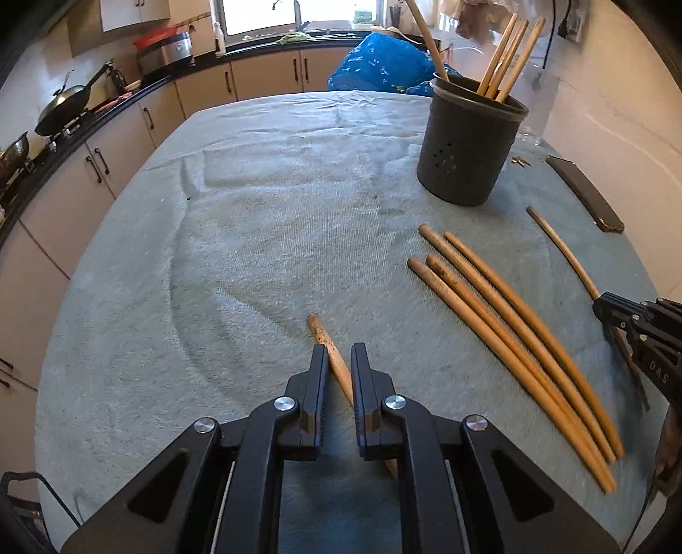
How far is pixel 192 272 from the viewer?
0.532 feet

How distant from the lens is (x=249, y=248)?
173 millimetres

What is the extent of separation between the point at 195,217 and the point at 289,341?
0.463ft

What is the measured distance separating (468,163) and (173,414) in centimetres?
25.8

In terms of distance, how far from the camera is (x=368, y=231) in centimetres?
18.2

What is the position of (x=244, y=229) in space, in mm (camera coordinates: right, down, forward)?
(-71, -40, 183)

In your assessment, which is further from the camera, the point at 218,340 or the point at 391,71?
the point at 391,71

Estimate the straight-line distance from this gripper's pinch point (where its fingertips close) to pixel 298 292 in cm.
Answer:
4.5

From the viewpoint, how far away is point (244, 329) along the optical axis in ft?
0.458

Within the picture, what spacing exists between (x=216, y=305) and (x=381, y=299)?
0.328 ft

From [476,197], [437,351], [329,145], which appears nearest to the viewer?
[437,351]

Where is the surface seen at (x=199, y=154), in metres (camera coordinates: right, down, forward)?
(-0.174, -0.160, 0.262)

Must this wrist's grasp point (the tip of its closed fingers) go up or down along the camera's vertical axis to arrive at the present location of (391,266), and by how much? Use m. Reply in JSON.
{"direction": "up", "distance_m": 0.046}

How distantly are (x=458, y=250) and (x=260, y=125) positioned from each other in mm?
300

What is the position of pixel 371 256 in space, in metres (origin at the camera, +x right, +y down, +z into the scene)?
(0.021, -0.018, 0.169)

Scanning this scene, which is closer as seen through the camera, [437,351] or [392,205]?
[437,351]

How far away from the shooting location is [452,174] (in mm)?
182

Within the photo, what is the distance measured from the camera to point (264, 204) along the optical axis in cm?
20.0

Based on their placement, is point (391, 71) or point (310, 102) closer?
point (310, 102)

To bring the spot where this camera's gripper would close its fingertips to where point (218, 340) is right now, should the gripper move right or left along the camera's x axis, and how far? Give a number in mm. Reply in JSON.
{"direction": "left", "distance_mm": 69}

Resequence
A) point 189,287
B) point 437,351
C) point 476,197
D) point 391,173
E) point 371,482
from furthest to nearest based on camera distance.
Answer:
point 391,173, point 476,197, point 189,287, point 437,351, point 371,482

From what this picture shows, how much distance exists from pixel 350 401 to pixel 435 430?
0.063 metres

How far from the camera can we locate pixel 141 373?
12.0 centimetres

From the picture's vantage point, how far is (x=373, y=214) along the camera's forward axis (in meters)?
0.192

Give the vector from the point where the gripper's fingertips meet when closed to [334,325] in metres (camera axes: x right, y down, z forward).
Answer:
(-0.003, -0.012, 0.012)

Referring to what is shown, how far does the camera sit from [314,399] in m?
0.081

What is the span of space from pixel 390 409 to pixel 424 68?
33.00 inches
